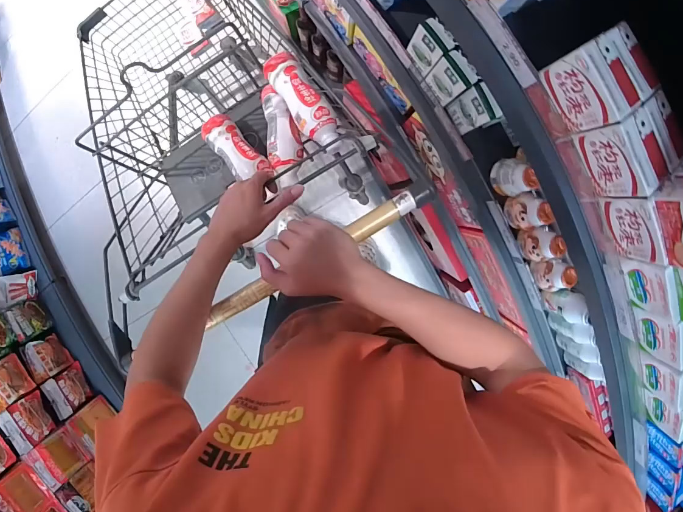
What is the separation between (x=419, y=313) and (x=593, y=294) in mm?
217

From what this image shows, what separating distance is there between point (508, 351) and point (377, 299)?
6.69 inches

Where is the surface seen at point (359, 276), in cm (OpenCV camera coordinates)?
(2.0, 2.4, 42.6)

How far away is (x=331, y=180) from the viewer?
4.513ft

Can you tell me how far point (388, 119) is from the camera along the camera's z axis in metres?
0.866

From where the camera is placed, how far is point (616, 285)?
0.338 m

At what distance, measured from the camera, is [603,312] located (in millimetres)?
366

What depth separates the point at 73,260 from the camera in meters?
1.439

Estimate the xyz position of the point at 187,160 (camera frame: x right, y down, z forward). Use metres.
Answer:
(-0.309, -0.191, 0.697)

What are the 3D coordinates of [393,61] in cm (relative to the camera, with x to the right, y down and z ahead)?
(9.7, -33.2, 58.2)

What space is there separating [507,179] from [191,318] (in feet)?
1.626

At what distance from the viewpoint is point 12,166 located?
126.6cm

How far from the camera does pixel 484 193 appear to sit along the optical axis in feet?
1.962

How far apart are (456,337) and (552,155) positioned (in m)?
0.229

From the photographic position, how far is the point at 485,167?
1.919ft

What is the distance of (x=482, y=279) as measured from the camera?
91.6 centimetres
